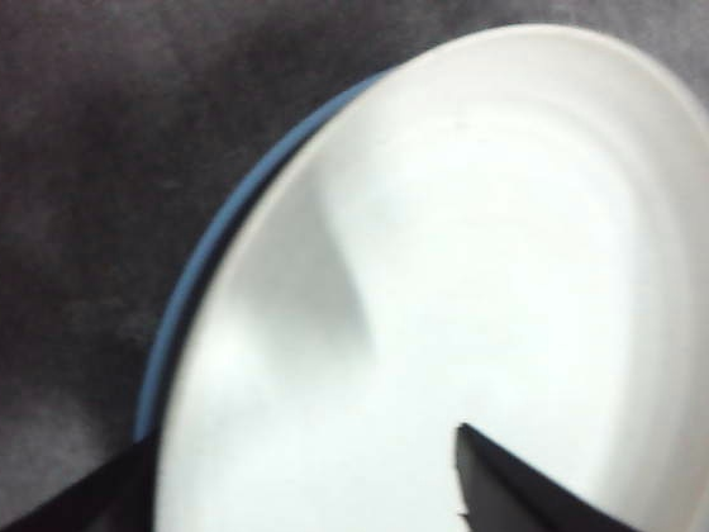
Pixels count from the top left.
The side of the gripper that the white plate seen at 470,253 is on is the right.
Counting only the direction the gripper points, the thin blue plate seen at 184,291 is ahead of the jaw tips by 2.9cm.
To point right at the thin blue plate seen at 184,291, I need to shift 3.3cm left and 2.4cm up.
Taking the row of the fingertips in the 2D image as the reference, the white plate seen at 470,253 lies above it.
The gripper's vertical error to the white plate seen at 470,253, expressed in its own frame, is 2.3cm up.
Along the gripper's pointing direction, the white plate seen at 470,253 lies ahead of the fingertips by 7.0cm.
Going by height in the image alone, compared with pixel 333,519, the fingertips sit higher.
